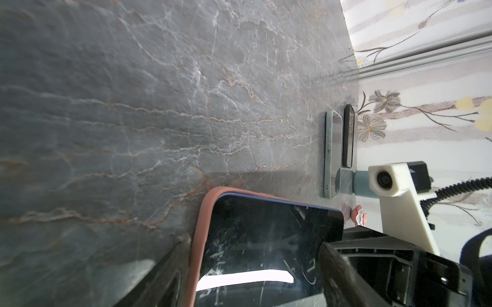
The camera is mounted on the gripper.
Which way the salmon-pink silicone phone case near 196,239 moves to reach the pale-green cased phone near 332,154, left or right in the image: right.
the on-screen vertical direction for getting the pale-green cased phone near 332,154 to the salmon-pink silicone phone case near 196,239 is down
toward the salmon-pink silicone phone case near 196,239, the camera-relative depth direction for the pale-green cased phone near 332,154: closer
